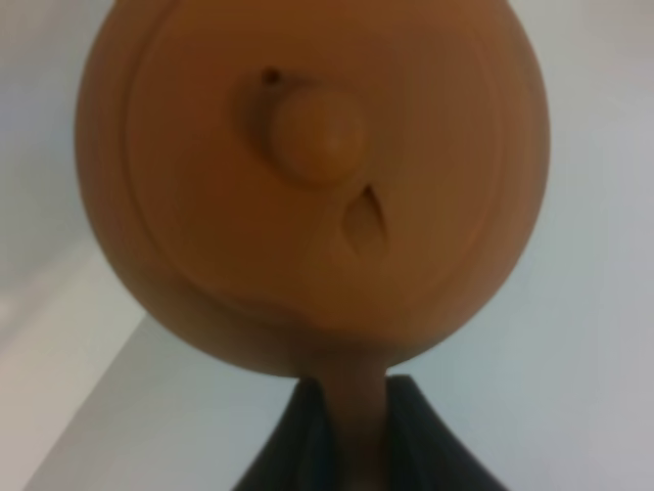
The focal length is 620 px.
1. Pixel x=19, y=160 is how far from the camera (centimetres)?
19.5
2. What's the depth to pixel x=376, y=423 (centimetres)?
10.3
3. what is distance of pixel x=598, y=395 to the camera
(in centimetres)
34.4
